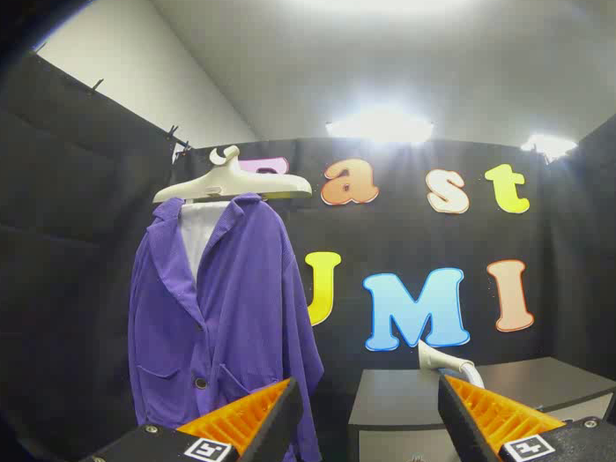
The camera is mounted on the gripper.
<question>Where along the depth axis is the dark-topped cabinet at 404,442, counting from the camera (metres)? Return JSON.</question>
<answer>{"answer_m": 0.31}</answer>
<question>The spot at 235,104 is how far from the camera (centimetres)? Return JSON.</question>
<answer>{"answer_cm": 318}</answer>
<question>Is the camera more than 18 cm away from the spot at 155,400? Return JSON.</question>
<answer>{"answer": true}</answer>
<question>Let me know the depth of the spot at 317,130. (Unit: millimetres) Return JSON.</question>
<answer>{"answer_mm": 3656}</answer>
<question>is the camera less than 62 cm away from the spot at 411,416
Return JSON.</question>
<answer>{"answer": true}</answer>
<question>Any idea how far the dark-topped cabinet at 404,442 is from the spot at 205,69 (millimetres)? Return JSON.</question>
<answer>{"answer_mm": 3445}</answer>
